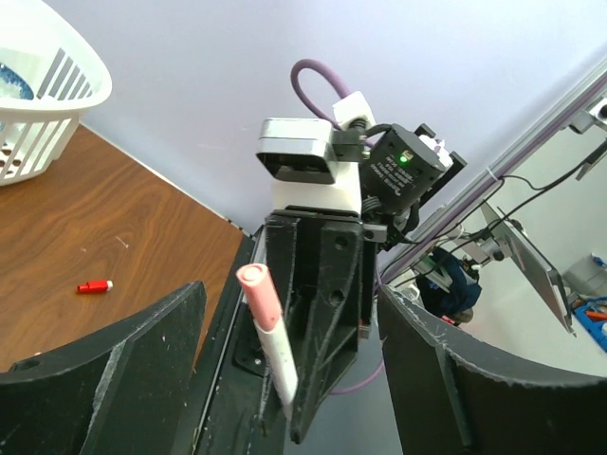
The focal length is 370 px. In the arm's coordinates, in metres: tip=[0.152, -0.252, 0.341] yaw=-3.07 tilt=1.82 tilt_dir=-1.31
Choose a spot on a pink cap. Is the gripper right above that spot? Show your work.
Pink cap: at (253, 277)
Going straight down, the gripper lands at: (271, 311)
Offset right in the image ≈ -0.015 m
Offset up in the image ≈ -0.001 m
Image right, in the arm's axes = (cos(yaw), sin(yaw)) = (cos(-3.07), sin(-3.07)) = (-0.997, -0.072)
Image up, in the arm's axes = (-sin(yaw), cos(yaw)) = (0.072, -0.997)
Move = offset right * image right + offset up * image up = -0.015 * (-0.997, -0.072) + (-0.001) * (0.072, -0.997) = (0.015, 0.002) m
Target = tip + move = (0.152, -0.252) + (0.015, 0.002) = (0.167, -0.250) m
Length of the move = sqrt(0.015^2 + 0.002^2) = 0.015 m
Lined up (within 0.02 m)? 0.015 < 0.02, so yes
